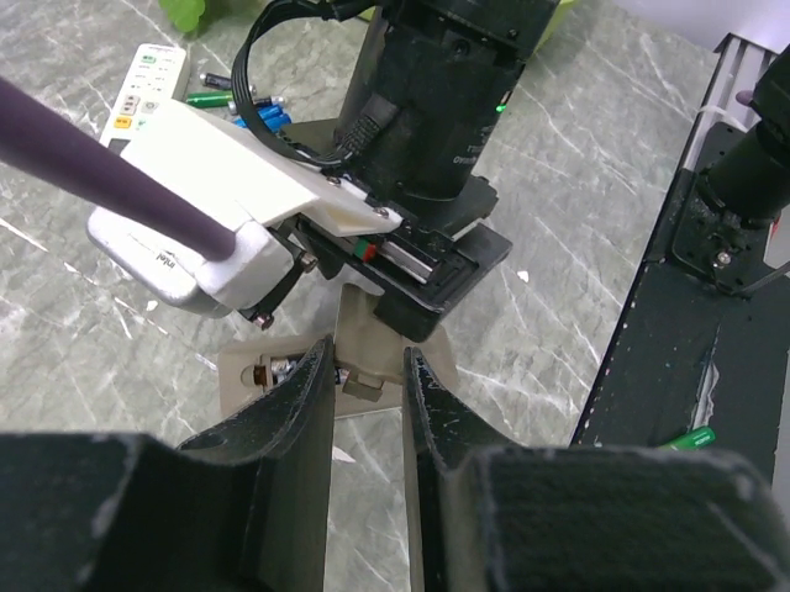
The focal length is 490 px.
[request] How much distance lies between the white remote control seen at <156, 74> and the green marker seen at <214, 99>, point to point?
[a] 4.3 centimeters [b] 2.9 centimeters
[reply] [a] 4.3 centimeters
